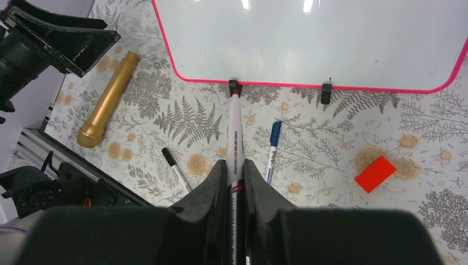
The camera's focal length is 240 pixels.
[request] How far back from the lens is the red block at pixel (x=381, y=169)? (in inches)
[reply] 12.9 inches
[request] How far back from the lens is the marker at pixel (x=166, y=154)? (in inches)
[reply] 18.4 inches
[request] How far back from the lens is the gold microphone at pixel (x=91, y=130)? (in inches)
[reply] 20.2 inches
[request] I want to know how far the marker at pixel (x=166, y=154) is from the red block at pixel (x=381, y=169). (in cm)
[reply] 36.5 centimetres
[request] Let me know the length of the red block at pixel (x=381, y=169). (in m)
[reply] 0.050 metres
